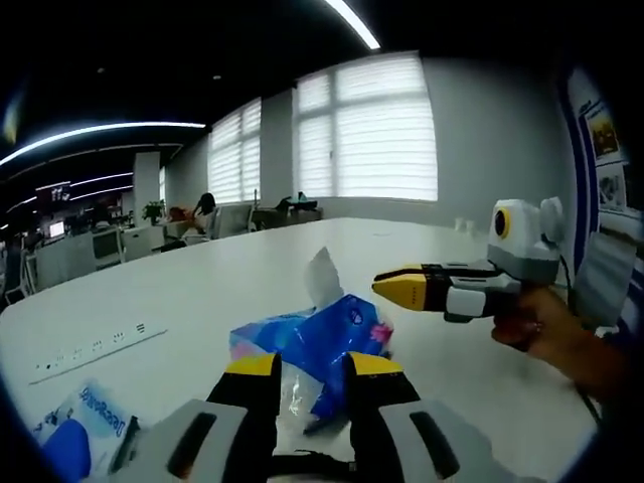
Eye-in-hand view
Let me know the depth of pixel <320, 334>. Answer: Approximately 151 mm.
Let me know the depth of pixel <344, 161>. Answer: Approximately 2276 mm.
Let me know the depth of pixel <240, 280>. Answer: Approximately 387 mm.
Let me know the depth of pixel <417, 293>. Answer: Approximately 149 mm.
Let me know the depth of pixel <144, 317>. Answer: Approximately 228 mm.
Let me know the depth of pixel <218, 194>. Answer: Approximately 3853 mm.
